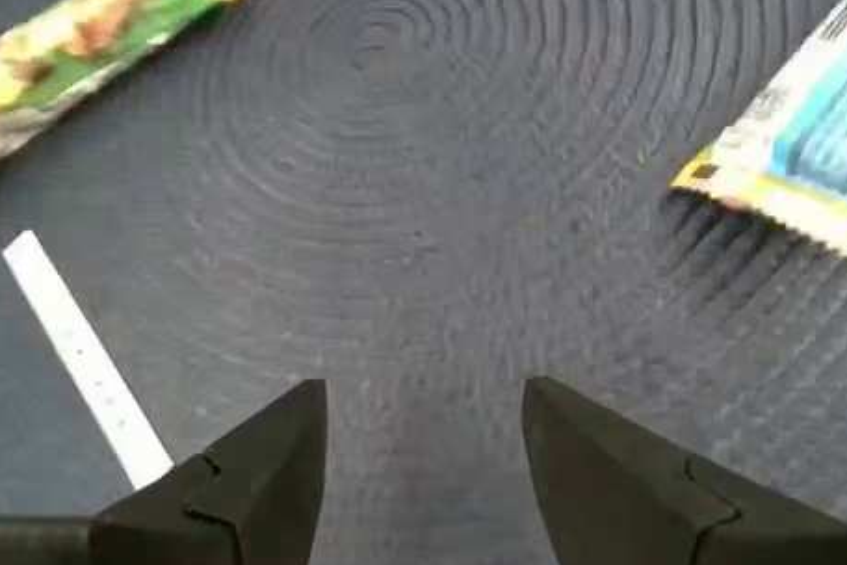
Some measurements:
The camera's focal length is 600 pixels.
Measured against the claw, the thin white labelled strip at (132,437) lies left.
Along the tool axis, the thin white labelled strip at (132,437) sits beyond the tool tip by 4 centimetres.
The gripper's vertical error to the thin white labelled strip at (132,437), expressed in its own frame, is 3 centimetres down.
